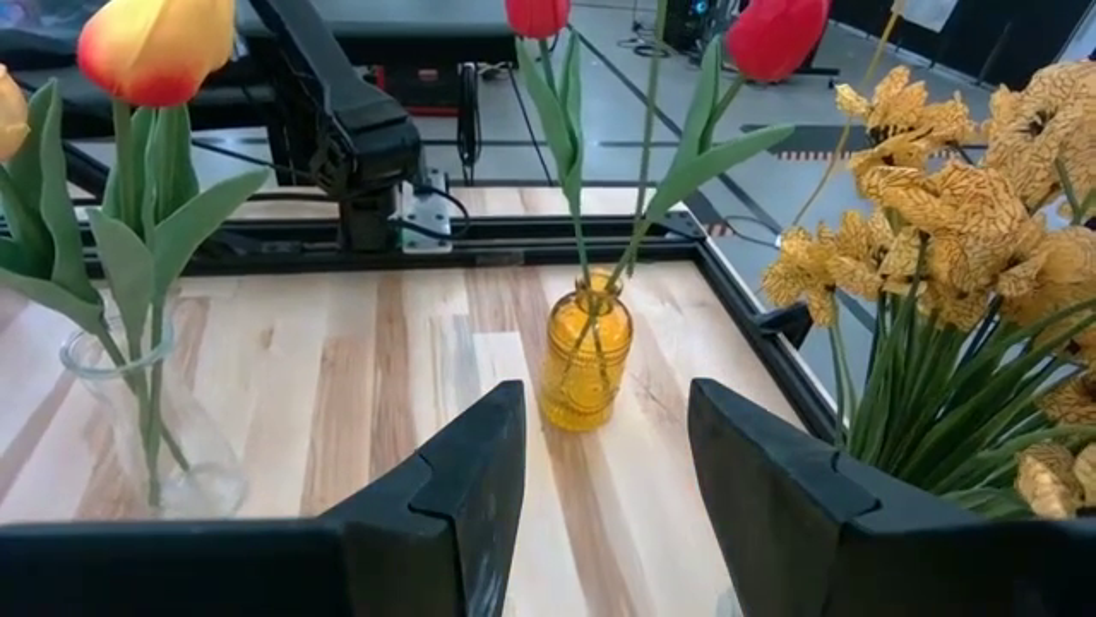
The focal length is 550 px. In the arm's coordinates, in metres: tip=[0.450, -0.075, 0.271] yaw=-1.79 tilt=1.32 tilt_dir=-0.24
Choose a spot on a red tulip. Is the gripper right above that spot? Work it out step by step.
Red tulip: at (774, 35)
Where the gripper would land: below the picture
Gap right in the picture ≈ 0.080 m
Gap up in the picture ≈ 0.192 m
Picture right, in the arm's axes = (cos(yaw), sin(yaw)) = (cos(-1.79), sin(-1.79)) = (-0.217, -0.976)
Picture up, in the arm's axes = (-sin(yaw), cos(yaw)) = (0.976, -0.217)
Move = gap right × picture right + gap up × picture up = 0.080 × (-0.217, -0.976) + 0.192 × (0.976, -0.217) = (0.170, -0.120) m
Target = tip + move = (0.450, -0.075) + (0.170, -0.120) = (0.620, -0.195) m
Distance to move = √(0.170² + (-0.120)²) = 0.208 m
Lined up (within 0.02 m)? 0.208 ≥ 0.02, so no
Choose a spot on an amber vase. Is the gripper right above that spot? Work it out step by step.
Amber vase: at (591, 317)
Where the gripper would land: below the picture
Gap right in the picture ≈ 0.031 m
Gap up in the picture ≈ 0.253 m
Picture right, in the arm's axes = (cos(yaw), sin(yaw)) = (cos(-1.79), sin(-1.79)) = (-0.217, -0.976)
Picture up, in the arm's axes = (-sin(yaw), cos(yaw)) = (0.976, -0.217)
Move = gap right × picture right + gap up × picture up = 0.031 × (-0.217, -0.976) + 0.253 × (0.976, -0.217) = (0.240, -0.085) m
Target = tip + move = (0.450, -0.075) + (0.240, -0.085) = (0.690, -0.160) m
Distance to move = √(0.240² + (-0.085)²) = 0.255 m
Lined up (within 0.02 m)? 0.255 ≥ 0.02, so no
